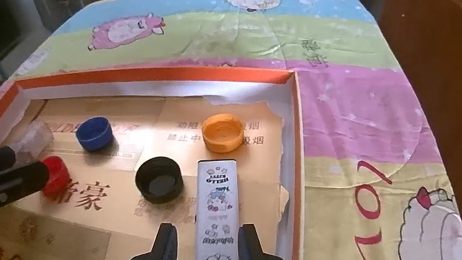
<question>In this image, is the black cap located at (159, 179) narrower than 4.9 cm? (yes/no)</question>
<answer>yes</answer>
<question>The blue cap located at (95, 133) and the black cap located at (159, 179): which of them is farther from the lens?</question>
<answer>The blue cap is deeper.</answer>
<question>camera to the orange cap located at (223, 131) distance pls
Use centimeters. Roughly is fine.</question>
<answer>I'd estimate 21 cm.</answer>
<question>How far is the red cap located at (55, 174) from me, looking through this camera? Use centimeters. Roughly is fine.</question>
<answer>About 19 cm.</answer>
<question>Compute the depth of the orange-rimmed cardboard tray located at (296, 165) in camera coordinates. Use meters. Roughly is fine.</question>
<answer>Somewhere near 0.17 m.</answer>
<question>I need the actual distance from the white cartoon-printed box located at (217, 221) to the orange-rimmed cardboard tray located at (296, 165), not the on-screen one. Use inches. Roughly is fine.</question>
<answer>Approximately 2 in.</answer>
